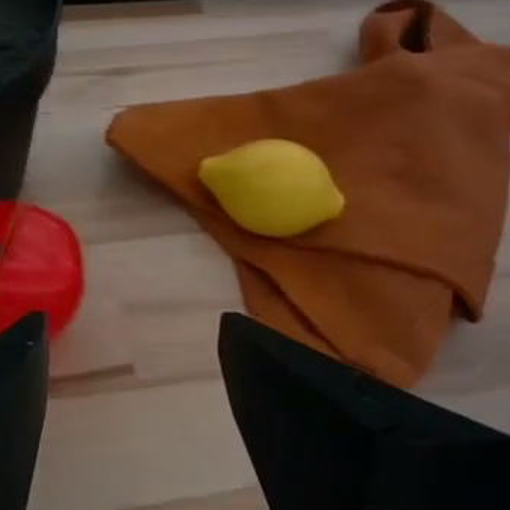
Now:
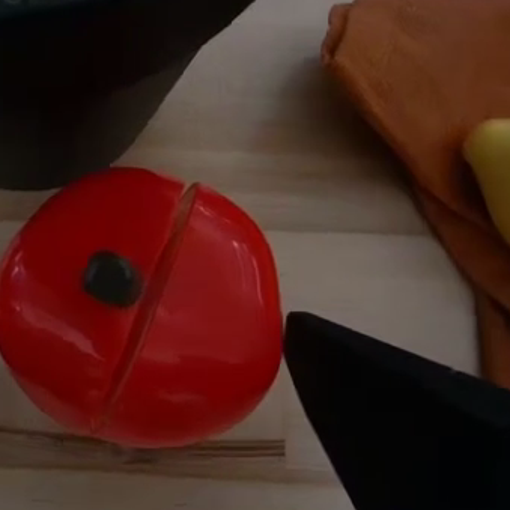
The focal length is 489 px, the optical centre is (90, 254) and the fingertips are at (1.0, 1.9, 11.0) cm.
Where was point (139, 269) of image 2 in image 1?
out of view
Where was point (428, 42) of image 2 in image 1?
[164, 124]
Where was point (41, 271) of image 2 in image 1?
out of view
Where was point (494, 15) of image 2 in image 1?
[200, 107]
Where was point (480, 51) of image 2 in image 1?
[196, 125]
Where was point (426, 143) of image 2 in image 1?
[174, 174]
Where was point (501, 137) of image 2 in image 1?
[209, 165]
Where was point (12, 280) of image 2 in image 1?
out of view
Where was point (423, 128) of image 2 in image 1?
[170, 167]
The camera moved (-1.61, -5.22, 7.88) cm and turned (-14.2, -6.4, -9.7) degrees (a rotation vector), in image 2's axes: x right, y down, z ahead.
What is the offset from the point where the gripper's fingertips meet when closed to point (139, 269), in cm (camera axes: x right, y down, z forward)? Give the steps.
Same point in image 1: out of view, so can't triangulate
Depth ~ 8.7 cm
Right of the camera = (x - centre x) * depth / focal length = (139 - 90) * 8.7 / 489 = 0.9 cm
Down from the camera = (y - centre y) * depth / focal length = (269 - 254) * 8.7 / 489 = 0.3 cm
From the fingertips = (right, down, depth) - fingertips = (0.9, 0.3, 8.7) - (1.0, 1.9, 11.0) = (-0.1, -1.6, -2.3) cm
Between the fingers? no
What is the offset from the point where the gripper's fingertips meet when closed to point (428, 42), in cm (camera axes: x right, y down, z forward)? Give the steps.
Same point in image 1: (164, 124)
Lens distortion: small
Corrected for the turn = (164, 124) rotated by (14.2, 6.4, 9.7) degrees = (267, -1)
Disparity in x = 267 - 428 = -161 px
Pixels from centre = 267 - 90 = 177 px
Depth = (focal length * move right - pixels from centre * move ahead) / disparity = (489 * (-1.61) - 177 * 7.88) / (-161) = (-787.29 - 1394.76) / (-161) = -2182.05 / (-161) = 13.6 cm
Right of the camera ~ 9.6 cm
Down from the camera ~ -5.9 cm
From the fingertips = (right, down, depth) - fingertips = (9.6, -5.9, 13.6) - (1.0, 1.9, 11.0) = (8.6, -7.8, 2.6) cm
Between the fingers? no
